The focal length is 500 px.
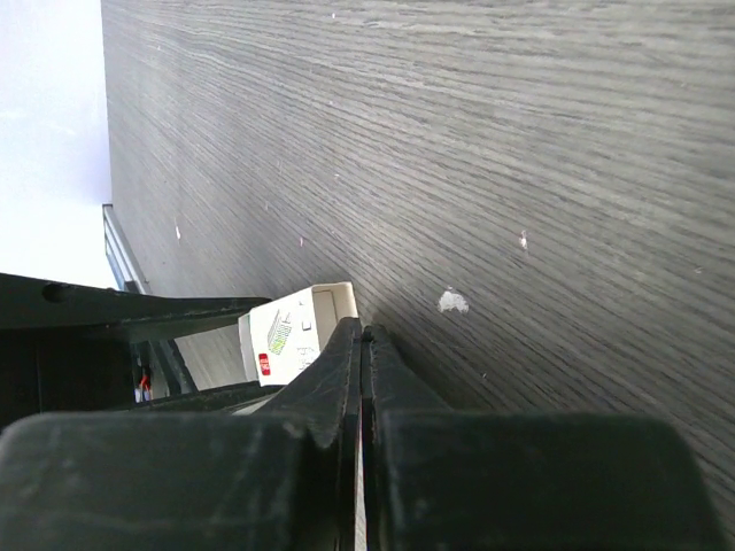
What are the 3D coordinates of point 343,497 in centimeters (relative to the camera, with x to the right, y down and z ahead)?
(-0.3, 2.8, 6.1)

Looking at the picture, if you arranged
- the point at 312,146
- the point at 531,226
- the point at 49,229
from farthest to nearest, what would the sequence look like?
the point at 49,229
the point at 312,146
the point at 531,226

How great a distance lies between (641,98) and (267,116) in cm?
15.6

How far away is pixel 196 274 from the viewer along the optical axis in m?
0.322

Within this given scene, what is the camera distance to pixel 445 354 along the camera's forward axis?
129mm

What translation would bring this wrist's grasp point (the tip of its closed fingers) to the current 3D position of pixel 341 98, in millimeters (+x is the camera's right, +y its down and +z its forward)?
(-7, -73, 6)

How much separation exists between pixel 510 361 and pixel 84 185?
71.0cm

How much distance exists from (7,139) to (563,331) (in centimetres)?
71.1

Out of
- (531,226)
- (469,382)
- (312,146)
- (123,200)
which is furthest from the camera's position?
(123,200)

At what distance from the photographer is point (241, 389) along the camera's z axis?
0.195 metres

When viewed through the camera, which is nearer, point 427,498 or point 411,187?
point 427,498

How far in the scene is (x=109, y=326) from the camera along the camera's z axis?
188 millimetres

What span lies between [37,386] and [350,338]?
0.139 meters

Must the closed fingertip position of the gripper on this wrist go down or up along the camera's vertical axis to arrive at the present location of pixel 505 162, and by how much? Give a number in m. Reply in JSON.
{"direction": "up", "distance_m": 0.041}

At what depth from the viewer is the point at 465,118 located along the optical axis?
11.4 centimetres

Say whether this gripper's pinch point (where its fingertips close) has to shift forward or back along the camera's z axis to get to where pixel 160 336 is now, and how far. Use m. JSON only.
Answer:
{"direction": "forward", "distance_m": 0.070}

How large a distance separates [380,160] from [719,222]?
0.290 ft

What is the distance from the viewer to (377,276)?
0.494 ft

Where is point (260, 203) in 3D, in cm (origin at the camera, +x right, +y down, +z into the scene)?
(-4.7, -3.2, 22.0)

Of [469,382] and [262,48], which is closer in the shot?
[469,382]

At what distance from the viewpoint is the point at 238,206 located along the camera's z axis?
0.803ft

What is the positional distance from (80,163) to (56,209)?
0.071m

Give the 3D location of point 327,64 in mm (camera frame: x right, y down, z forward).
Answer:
(-13, -68, 161)

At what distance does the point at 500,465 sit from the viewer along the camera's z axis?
0.031 meters

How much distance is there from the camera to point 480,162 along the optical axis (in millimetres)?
111

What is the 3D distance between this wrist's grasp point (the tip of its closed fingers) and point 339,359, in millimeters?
42

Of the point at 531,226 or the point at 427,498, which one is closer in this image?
the point at 427,498
